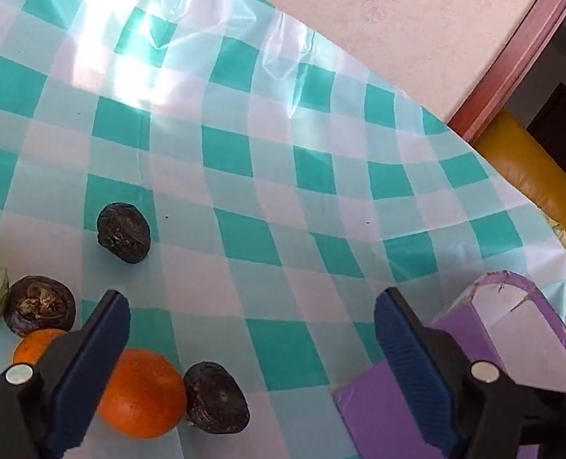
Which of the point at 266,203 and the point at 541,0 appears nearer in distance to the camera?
the point at 266,203

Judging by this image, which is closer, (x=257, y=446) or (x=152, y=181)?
(x=257, y=446)

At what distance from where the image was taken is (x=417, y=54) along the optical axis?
2.324 ft

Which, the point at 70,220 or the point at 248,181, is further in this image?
the point at 248,181

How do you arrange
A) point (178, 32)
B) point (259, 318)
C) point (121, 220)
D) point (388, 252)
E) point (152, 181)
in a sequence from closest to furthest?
point (121, 220) < point (259, 318) < point (152, 181) < point (178, 32) < point (388, 252)

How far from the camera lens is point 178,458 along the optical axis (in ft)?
0.55

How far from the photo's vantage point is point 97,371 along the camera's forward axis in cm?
8.4

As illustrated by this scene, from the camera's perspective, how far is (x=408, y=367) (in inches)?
3.58

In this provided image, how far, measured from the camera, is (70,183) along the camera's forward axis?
0.825ft

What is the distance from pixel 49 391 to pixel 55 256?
16.7 cm

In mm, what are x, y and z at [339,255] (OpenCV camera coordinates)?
(59, 28, 406)

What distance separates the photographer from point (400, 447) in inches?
8.11

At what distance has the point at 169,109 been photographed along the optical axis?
0.38 meters

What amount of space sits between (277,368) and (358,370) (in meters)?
0.08

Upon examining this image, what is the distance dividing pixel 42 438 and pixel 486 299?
1.193 feet

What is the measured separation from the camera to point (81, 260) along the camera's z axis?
21.7cm

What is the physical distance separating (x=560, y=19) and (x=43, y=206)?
35.67 inches

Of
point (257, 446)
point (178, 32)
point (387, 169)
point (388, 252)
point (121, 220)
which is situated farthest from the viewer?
point (387, 169)

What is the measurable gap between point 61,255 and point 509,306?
0.42 metres

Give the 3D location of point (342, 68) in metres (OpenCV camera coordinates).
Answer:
(0.081, -0.211, 0.478)

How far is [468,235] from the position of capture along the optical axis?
43.4 cm

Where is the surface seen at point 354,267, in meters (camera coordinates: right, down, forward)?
(0.076, 0.041, 0.409)

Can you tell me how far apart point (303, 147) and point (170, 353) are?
31.5 centimetres
